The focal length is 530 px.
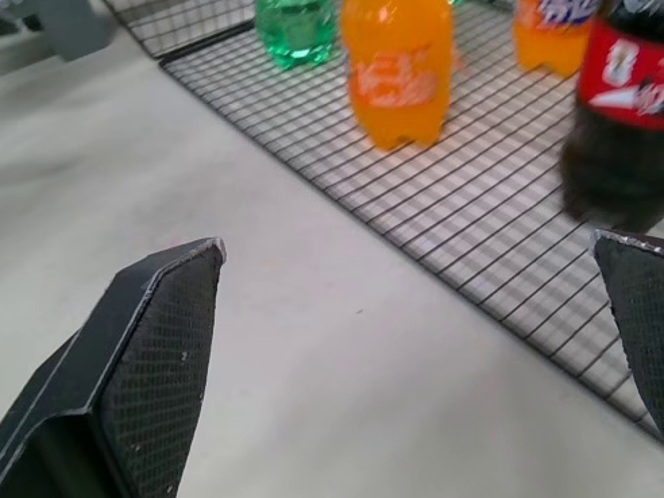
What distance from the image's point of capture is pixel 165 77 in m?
0.429

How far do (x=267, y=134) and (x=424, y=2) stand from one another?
136mm

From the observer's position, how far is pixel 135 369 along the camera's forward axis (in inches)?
2.64

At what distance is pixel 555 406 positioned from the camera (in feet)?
0.650

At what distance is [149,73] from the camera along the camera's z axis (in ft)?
1.428

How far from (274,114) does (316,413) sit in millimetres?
229

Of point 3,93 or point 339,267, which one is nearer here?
point 339,267

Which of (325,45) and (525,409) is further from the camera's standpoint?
(325,45)

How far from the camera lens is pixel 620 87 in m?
0.205

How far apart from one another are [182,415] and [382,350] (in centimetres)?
15.5

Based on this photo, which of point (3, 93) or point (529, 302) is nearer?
point (529, 302)

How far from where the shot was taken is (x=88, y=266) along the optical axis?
0.941ft

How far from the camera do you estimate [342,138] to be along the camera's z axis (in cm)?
34.3

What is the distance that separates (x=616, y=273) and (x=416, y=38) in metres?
0.211

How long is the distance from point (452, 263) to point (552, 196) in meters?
0.075

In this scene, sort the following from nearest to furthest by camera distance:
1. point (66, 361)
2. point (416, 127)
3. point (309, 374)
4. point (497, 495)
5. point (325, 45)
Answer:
point (66, 361) → point (497, 495) → point (309, 374) → point (416, 127) → point (325, 45)

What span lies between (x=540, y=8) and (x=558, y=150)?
0.107 meters

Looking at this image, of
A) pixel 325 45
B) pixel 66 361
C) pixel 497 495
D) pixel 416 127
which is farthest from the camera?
pixel 325 45

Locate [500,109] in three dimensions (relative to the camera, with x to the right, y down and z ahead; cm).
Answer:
(11.1, -9.2, 34.5)

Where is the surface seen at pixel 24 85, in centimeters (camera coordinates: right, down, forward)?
(-25.3, -13.5, 44.4)

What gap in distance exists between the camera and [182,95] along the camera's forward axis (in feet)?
1.328

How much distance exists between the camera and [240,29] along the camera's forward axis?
47.9 centimetres

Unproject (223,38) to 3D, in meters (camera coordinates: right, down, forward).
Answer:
(-0.097, -0.188, 0.472)
